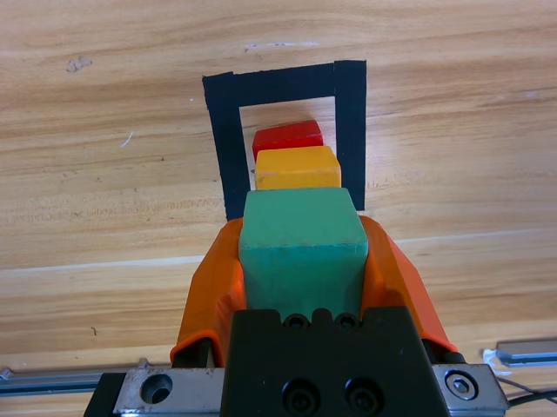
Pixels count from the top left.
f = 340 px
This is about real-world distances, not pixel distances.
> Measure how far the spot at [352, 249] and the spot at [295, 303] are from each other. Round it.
3 cm
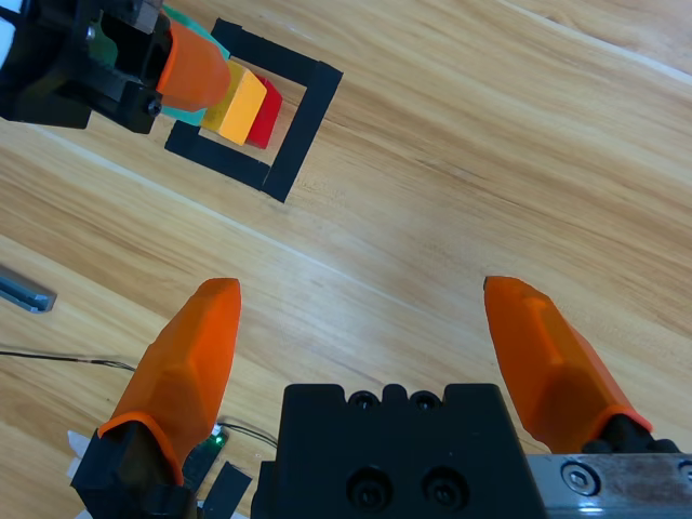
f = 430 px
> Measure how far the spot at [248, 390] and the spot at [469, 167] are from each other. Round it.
23 cm
